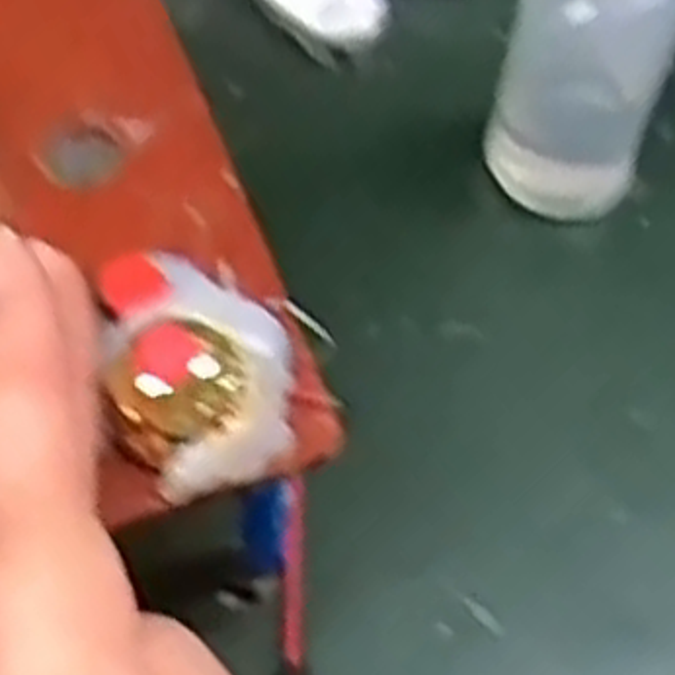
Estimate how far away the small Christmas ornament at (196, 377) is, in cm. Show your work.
Edge pixels: (172, 254), (173, 505)
Real size ≈ 4.6 cm
Size in the image = √((173 - 172)² + (505 - 254)²) = 251 px
Focal length ≈ 1380 px
Depth = focal length × real size / size in the image = 1380 × 4.6 / 251 = 25.3 cm
